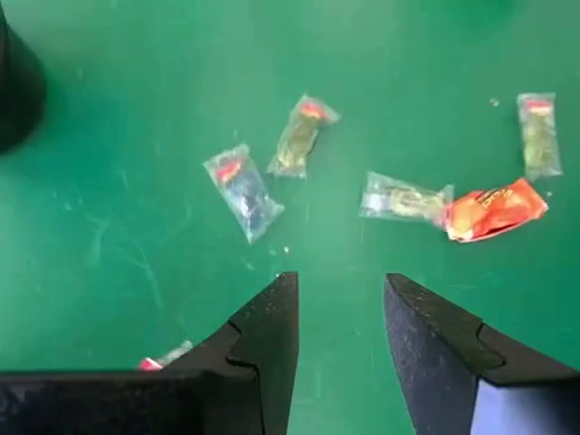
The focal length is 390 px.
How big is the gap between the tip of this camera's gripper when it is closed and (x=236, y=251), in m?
0.21

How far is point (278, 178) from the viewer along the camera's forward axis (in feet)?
1.05

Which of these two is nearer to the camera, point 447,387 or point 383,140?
point 447,387

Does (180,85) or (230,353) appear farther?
(180,85)

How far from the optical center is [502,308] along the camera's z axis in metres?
0.32

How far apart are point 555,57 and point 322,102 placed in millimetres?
218

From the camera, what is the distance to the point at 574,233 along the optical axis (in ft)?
1.07

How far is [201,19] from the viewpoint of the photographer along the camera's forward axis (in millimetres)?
329

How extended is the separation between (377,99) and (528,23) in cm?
16.1

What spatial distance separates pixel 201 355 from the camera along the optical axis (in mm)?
62

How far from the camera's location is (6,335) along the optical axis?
300 mm

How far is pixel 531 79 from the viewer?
1.107 ft

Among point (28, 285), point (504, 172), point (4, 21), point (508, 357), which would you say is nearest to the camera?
point (508, 357)

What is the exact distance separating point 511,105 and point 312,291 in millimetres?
238

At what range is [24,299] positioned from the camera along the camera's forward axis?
303 millimetres

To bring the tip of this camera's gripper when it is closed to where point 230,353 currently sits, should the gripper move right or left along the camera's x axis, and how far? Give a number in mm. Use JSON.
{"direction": "left", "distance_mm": 25}

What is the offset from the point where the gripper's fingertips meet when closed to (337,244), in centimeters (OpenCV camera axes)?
(2.4, 0.2, 20.8)

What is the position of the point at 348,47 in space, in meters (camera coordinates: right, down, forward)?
(0.050, -0.145, 0.332)

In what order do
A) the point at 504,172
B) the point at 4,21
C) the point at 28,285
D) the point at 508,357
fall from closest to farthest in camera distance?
the point at 508,357 → the point at 4,21 → the point at 28,285 → the point at 504,172

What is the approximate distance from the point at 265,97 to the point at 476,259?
0.729 ft

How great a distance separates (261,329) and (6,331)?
0.32m

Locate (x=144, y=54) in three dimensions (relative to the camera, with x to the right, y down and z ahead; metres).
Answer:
(-0.118, -0.133, 0.324)

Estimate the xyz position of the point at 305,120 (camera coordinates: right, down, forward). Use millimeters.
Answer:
(13, -80, 323)

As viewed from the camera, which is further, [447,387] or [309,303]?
[309,303]

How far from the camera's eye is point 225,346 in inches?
2.57

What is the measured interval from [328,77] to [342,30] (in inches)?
1.75

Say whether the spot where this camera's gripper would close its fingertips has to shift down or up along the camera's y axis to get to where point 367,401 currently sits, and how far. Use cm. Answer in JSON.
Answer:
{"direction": "down", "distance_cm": 12.7}
